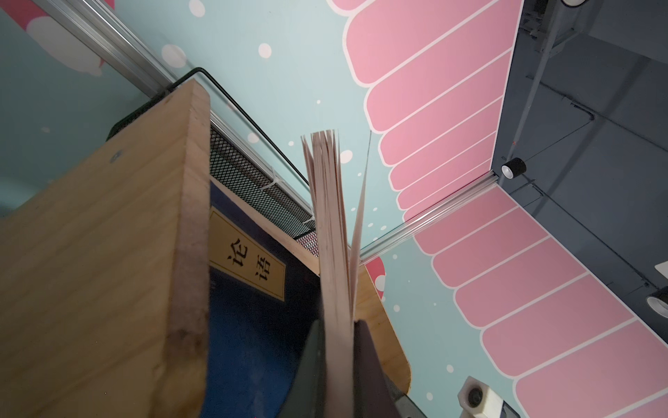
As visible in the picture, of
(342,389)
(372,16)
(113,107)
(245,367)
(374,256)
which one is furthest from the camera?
(374,256)

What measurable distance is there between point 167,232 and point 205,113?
3.71 inches

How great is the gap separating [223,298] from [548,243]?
802 mm

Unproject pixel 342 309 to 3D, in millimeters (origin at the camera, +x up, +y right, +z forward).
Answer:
(-34, 1, 79)

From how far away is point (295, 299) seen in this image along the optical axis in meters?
0.20

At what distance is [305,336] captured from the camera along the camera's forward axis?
19.2cm

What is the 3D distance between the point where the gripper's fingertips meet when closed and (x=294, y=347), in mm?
99

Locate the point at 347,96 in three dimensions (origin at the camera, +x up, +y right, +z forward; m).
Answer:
(0.164, 0.015, 0.388)

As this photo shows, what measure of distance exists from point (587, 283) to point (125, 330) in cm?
83.9

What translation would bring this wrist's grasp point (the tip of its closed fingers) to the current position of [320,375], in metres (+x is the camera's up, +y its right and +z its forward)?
(0.005, -0.004, -0.029)

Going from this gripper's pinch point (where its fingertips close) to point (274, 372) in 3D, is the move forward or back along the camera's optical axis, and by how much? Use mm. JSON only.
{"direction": "forward", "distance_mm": 51}

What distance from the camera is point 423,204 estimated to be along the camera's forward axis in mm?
746

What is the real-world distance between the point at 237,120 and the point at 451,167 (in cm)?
56.4

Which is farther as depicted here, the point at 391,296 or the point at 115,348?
the point at 391,296

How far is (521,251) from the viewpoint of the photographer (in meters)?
0.64

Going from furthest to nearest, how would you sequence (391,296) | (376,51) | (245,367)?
(391,296) → (376,51) → (245,367)

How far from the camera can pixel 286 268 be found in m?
0.20

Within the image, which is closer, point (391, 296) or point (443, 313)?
point (443, 313)

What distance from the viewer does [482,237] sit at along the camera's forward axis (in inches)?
27.42

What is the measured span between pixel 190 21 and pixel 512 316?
0.82 metres

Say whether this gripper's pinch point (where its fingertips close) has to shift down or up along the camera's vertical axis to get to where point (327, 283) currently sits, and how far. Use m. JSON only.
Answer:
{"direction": "up", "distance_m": 0.025}

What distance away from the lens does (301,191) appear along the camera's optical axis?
0.49 meters

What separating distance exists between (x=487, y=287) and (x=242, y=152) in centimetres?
68.4

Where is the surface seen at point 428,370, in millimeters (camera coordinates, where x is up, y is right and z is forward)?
(-410, 234, 608)

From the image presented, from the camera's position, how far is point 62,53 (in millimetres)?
229

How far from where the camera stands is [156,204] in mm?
95

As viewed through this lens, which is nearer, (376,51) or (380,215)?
(376,51)
